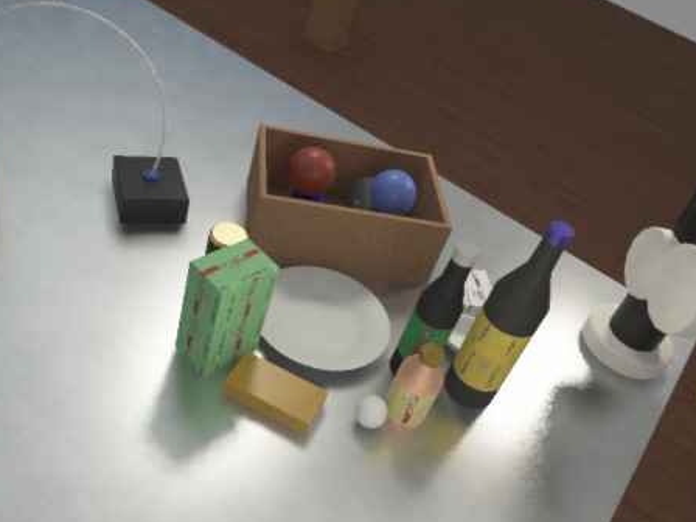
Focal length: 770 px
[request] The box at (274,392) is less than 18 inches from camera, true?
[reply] Nope
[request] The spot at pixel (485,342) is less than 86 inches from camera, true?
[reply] Yep
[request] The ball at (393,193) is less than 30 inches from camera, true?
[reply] Nope
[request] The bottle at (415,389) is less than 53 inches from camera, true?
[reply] Yep
